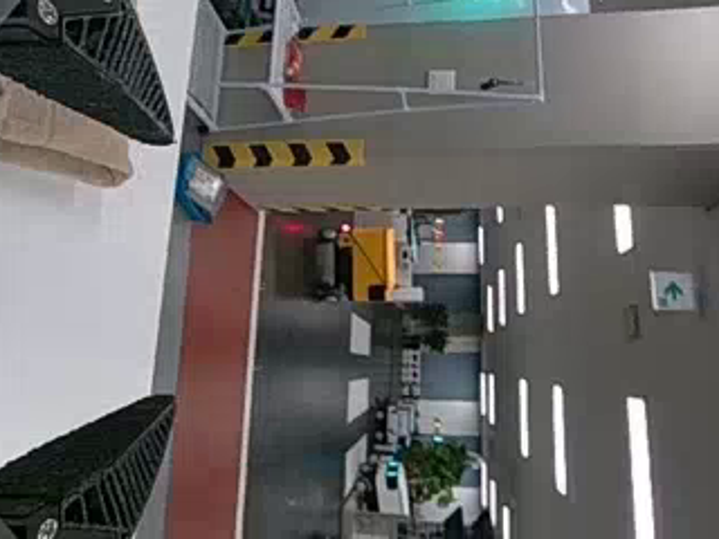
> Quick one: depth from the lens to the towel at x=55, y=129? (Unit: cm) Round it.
I'd say 37 centimetres.
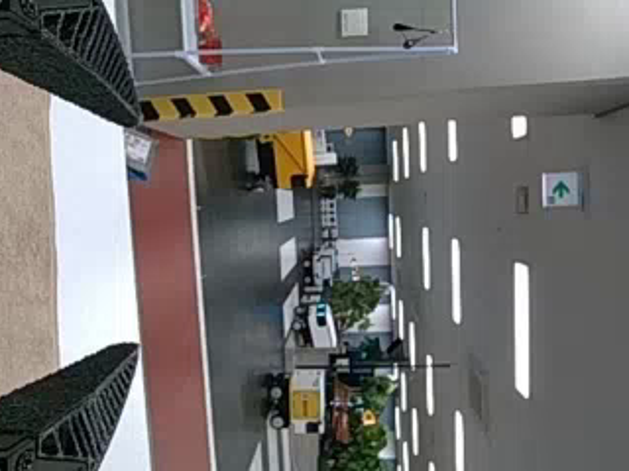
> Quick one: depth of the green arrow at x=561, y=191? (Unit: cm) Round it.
I'd say 286 centimetres.
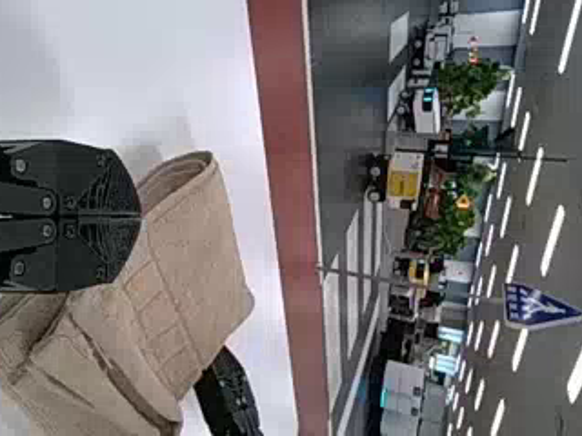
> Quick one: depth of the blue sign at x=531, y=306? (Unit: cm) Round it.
I'd say 299 centimetres.
